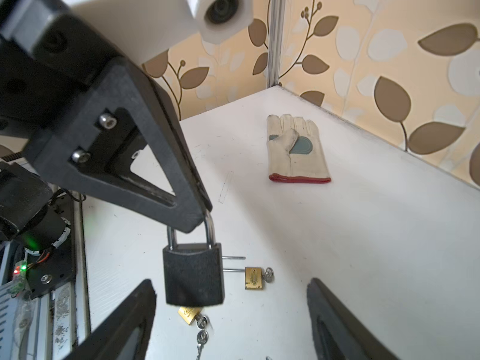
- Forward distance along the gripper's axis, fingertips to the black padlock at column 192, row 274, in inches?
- 0.4 in
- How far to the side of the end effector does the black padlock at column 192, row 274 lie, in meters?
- 0.019 m to the left
